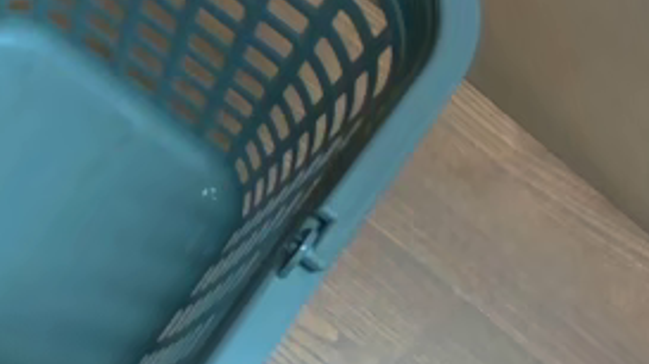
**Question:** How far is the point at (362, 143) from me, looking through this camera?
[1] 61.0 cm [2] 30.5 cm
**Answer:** 2

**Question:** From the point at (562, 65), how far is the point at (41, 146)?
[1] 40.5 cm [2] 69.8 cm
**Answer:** 1

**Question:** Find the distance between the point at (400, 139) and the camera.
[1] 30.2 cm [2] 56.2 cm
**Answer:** 1

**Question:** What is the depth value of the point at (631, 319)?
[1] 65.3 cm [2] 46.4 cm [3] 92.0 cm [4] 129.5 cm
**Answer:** 1

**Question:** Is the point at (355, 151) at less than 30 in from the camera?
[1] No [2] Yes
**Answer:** 2

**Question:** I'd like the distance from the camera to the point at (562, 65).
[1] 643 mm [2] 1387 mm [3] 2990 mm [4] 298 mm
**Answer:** 1

